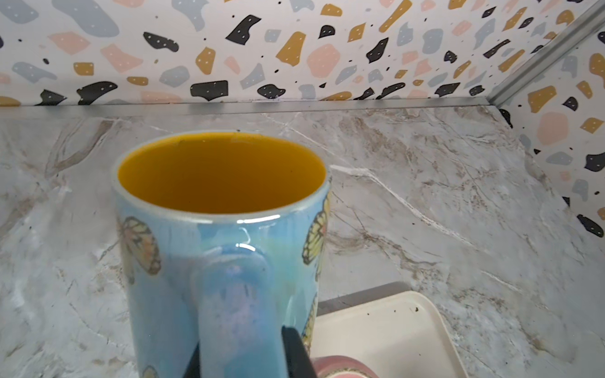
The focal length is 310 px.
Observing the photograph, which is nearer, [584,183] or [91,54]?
[91,54]

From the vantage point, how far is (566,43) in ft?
2.163

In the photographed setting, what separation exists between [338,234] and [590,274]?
45.4 centimetres

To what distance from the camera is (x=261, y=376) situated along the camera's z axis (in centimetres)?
6.6

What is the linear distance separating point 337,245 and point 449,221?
0.204 metres

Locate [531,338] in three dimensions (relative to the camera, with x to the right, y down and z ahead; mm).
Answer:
(295, 181, 466)

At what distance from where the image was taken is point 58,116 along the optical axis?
32.2cm

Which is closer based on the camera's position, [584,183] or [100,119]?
[100,119]

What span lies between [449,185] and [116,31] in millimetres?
524

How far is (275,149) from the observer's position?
14.7 cm

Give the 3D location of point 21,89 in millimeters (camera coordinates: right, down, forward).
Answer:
(-328, -109, 307)

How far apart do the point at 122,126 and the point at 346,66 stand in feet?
1.149

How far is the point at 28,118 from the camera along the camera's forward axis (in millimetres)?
306

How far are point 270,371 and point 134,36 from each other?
365 millimetres

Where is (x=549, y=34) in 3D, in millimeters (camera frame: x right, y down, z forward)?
(456, -274, 647)

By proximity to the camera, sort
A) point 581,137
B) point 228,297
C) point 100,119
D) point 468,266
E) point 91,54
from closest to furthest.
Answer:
1. point 228,297
2. point 91,54
3. point 100,119
4. point 468,266
5. point 581,137

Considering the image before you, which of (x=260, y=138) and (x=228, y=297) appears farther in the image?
(x=260, y=138)

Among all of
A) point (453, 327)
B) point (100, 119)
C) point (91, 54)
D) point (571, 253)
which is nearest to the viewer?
point (91, 54)

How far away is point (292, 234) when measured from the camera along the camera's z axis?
0.318 ft

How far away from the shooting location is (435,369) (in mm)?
380

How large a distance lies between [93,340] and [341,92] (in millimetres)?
487

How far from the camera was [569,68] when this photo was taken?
0.682 meters

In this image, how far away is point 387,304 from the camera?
38.9 centimetres
